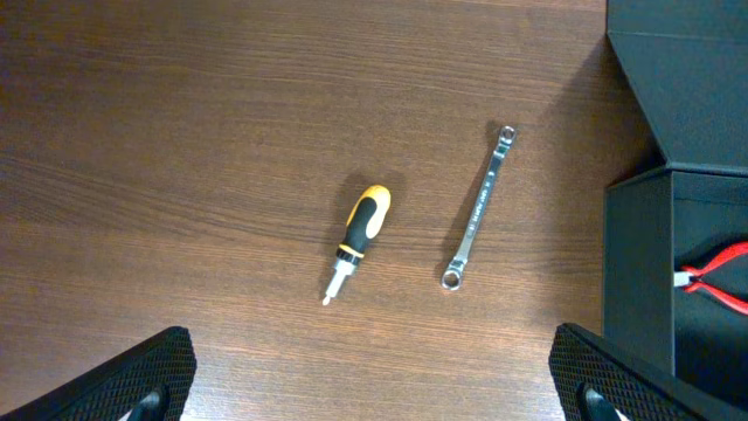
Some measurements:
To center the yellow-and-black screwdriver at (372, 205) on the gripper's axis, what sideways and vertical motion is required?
0.2 cm to the left, 7.2 cm down

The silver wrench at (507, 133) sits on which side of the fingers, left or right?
right

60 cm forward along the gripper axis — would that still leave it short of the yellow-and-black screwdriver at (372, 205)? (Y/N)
N

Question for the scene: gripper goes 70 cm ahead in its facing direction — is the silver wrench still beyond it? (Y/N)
N

